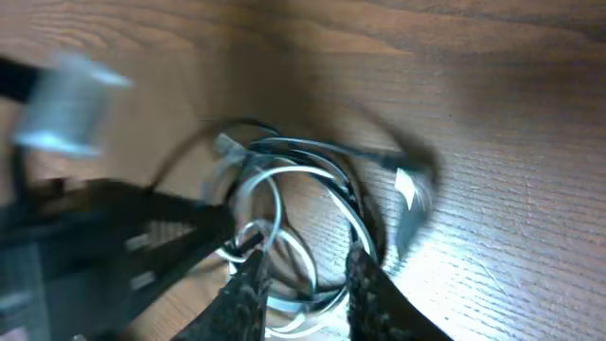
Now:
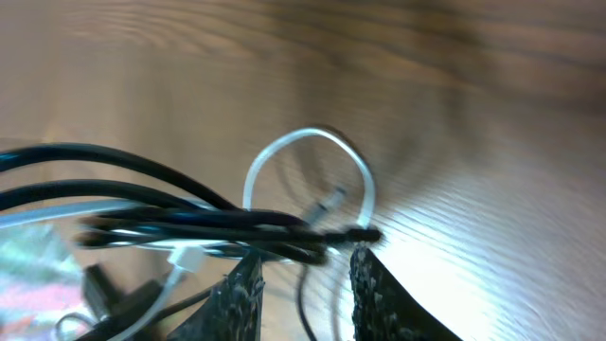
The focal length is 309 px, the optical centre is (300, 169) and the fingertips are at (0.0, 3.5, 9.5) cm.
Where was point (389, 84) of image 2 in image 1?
[331, 59]
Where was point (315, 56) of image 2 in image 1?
[251, 37]
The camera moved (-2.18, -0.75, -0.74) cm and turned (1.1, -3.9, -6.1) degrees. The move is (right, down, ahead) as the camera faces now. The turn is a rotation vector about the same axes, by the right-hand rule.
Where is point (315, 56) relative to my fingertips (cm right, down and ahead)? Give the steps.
In image 1: (251, 37)
Lens distortion: small
With the camera's turn undone = (251, 37) rotated by (-1.1, 3.9, 6.1) degrees = (286, 42)
Shift in x = 286 - 315 = -29 px
Pixels from centre = 286 - 300 = -14 px
Depth = (focal length × move right - pixels from centre × move ahead) / shift = (309 × (-2.18) - (-14) × (-0.74)) / (-29) = (-673.62 - 10.36) / (-29) = -683.98 / (-29) = 23.6 cm
Right of the camera = (x - centre x) × depth / focal length = (315 - 300) × 23.6 / 309 = 1.1 cm
Down from the camera = (y - centre y) × depth / focal length = (56 - 169) × 23.6 / 309 = -8.6 cm
Offset = (right, down, depth) - fingertips = (1.1, -8.6, 23.6) - (0.0, 3.5, 9.5) = (1.1, -12.1, 14.1) cm
If I closed now, would that point be between the fingertips? no
